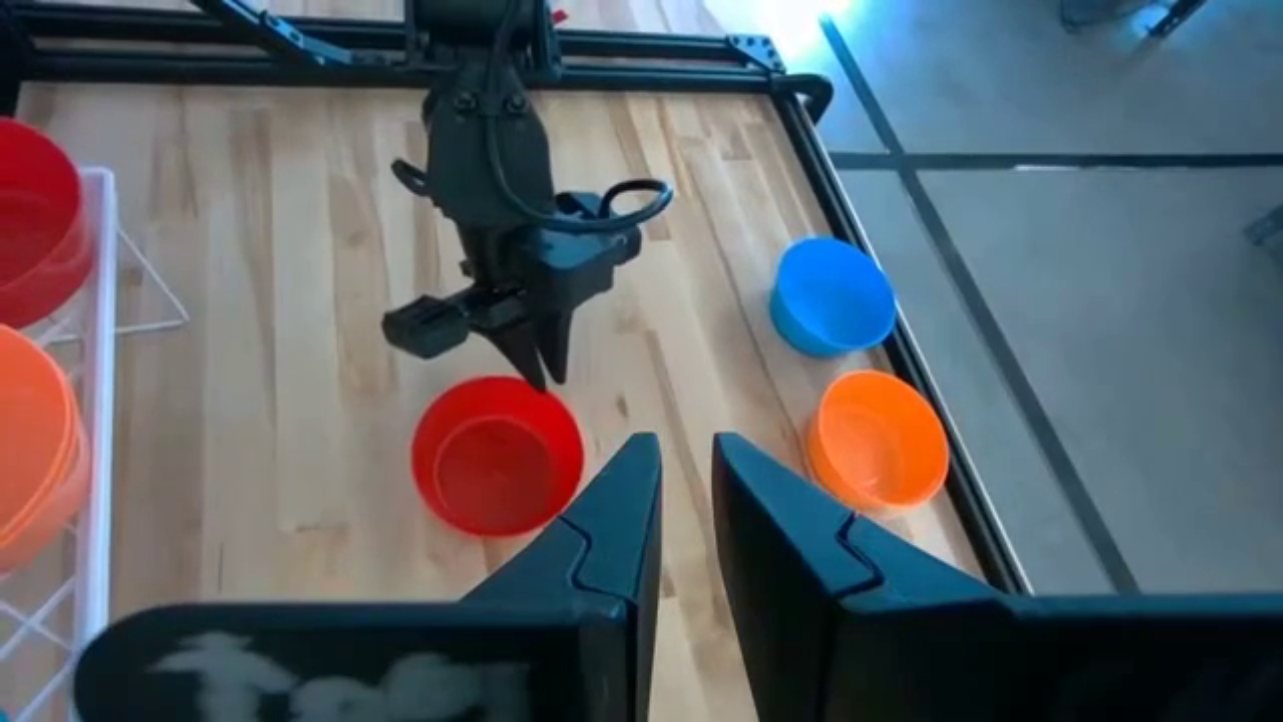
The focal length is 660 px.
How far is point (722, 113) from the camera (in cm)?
74.9
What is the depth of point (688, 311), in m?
0.608
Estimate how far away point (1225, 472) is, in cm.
191.8
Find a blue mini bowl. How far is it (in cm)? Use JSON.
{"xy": [830, 297], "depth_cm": 64.2}
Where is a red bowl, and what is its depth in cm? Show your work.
Location: (496, 450)
Endpoints: (411, 457), (582, 457)
Span in the image = 582 - 411 = 171 px
True span ≈ 11.9 cm
Distance = focal length * true span / span in the image = 660 * 11.9 / 171 = 45.9 cm
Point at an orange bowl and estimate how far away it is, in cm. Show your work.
Location: (875, 438)
Endpoints: (817, 413), (942, 476)
Span in the image = sqrt((942 - 817)^2 + (476 - 413)^2) = 140 px
True span ≈ 11.4 cm
Distance = focal length * true span / span in the image = 660 * 11.4 / 140 = 53.7 cm
